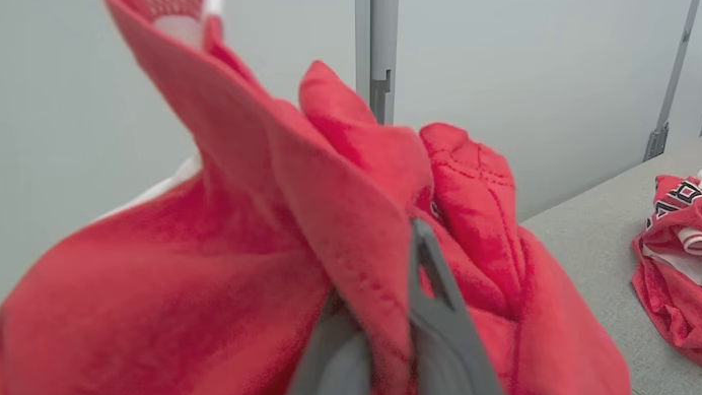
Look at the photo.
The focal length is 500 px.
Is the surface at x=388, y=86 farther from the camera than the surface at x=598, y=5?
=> No
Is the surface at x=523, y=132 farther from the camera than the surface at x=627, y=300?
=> Yes
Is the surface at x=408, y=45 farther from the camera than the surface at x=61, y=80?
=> Yes
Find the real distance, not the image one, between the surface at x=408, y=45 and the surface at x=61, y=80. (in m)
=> 0.451 metres
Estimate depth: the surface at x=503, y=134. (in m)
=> 0.972 metres
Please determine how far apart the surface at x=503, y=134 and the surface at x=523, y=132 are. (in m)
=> 0.068 metres
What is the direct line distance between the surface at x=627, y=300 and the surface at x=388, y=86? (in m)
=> 0.449 metres
